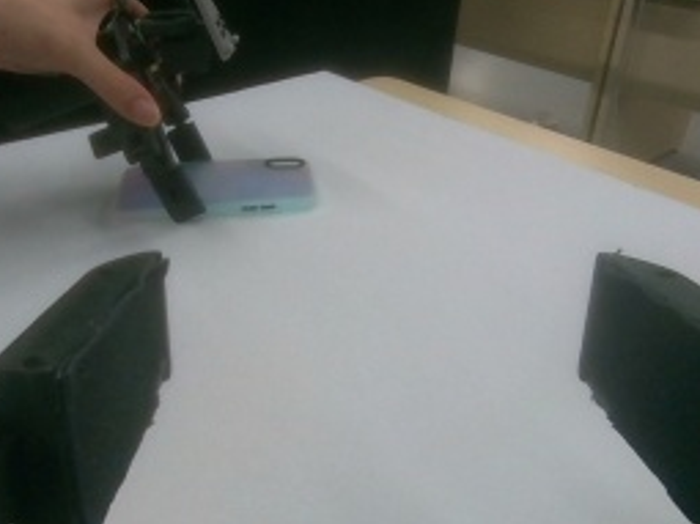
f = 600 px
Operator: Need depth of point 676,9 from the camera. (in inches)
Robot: 58.7 in
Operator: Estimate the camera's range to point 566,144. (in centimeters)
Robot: 58.1 cm
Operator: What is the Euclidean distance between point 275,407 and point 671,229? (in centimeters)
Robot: 30.5 cm
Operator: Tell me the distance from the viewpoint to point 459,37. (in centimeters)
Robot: 202.0 cm
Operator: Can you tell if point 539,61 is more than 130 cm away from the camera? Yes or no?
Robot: yes
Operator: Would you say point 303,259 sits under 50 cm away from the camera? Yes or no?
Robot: yes
